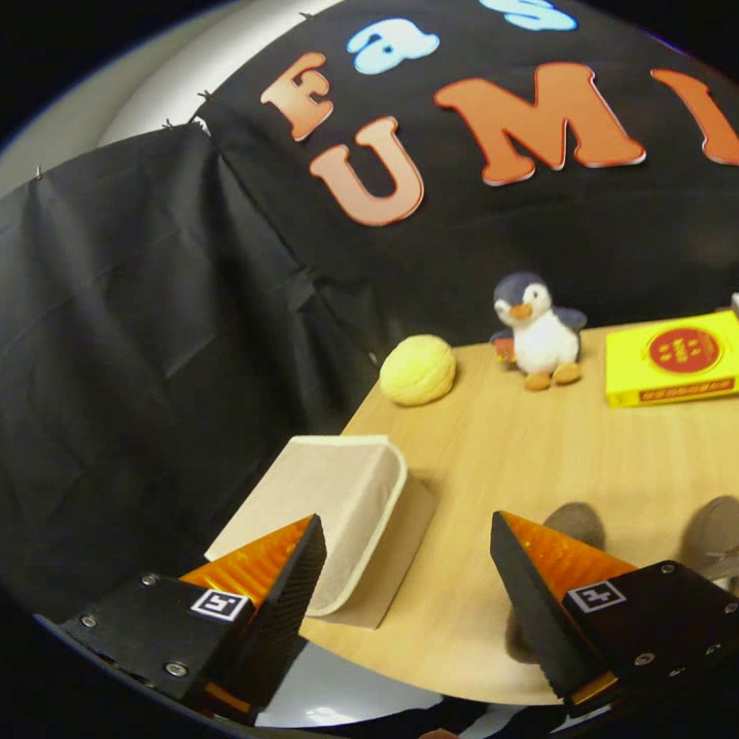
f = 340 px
the yellow bun-shaped toy measured width: 152 mm
distance from camera to the yellow bun-shaped toy: 662 mm
the penguin plush depth from viewpoint: 539 mm
